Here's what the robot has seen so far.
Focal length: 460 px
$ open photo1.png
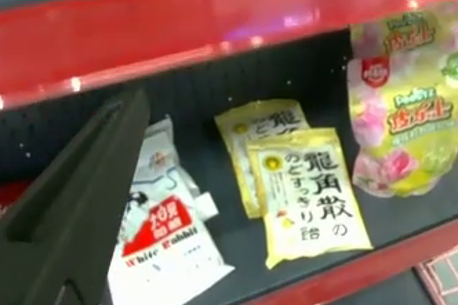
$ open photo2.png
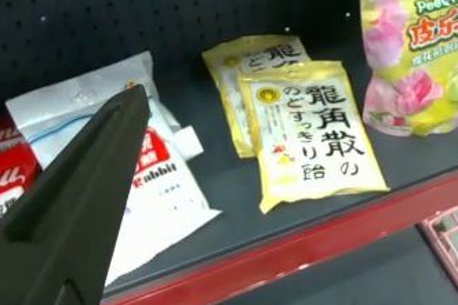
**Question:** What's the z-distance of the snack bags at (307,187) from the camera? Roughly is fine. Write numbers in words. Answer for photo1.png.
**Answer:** sixty centimetres

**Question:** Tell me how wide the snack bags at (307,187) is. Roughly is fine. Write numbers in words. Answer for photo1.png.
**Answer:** twelve centimetres

